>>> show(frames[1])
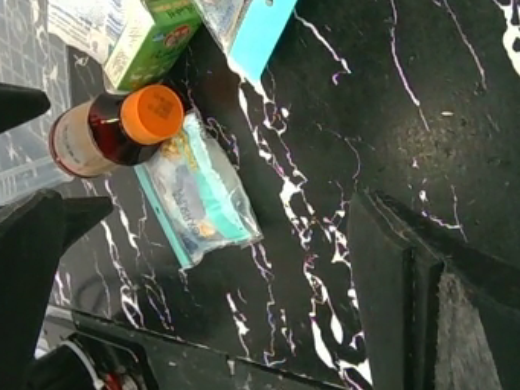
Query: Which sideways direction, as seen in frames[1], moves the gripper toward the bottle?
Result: Left
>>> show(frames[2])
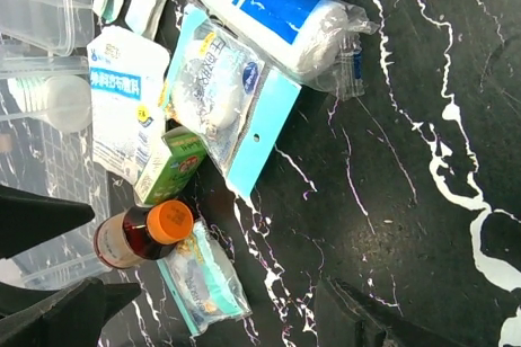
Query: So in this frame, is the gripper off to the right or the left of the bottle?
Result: Right
